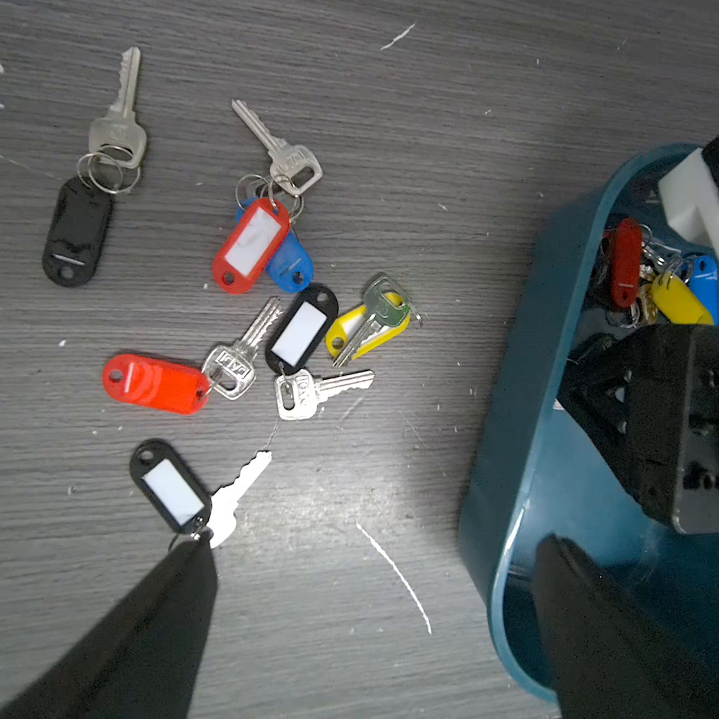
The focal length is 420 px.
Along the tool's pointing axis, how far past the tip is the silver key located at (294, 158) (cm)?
It's 16.5 centimeters.
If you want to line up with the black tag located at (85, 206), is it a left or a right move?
Left!
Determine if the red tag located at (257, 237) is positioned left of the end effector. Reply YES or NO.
YES
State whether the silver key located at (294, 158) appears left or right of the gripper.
Pretty sure it's left.
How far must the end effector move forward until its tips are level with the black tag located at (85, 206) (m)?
Something like 0.136 meters.
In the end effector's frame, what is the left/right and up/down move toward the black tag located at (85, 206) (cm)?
Move the gripper 12.9 centimeters left and 4.8 centimeters up.
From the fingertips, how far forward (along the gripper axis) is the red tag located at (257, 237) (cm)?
13.9 centimeters from the fingertips.
